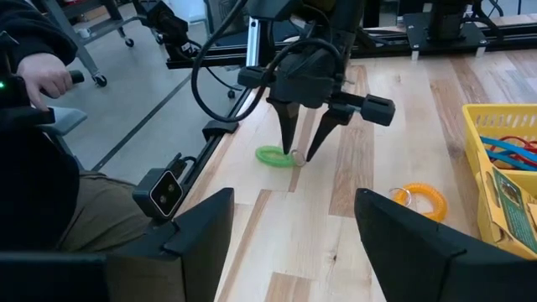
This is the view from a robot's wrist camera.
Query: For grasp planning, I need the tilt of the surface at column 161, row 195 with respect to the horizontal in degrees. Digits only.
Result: 83
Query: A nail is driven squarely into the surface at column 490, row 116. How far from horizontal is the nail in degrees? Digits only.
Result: 5
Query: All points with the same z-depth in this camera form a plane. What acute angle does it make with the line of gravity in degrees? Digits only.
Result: 40
